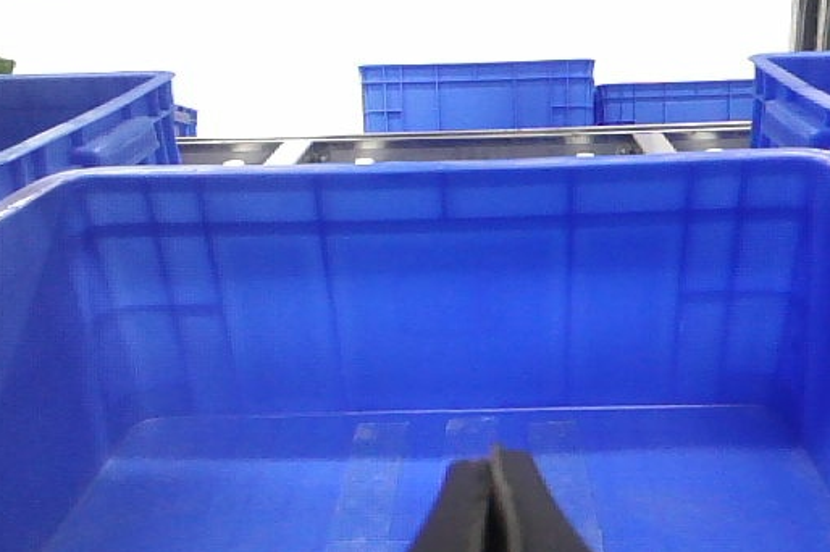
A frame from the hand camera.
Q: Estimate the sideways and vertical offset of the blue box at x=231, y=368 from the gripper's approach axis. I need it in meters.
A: left: 0.15 / down: 0.13
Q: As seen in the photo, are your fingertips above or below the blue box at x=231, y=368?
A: below
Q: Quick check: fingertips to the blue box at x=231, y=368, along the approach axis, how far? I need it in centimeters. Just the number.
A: 33
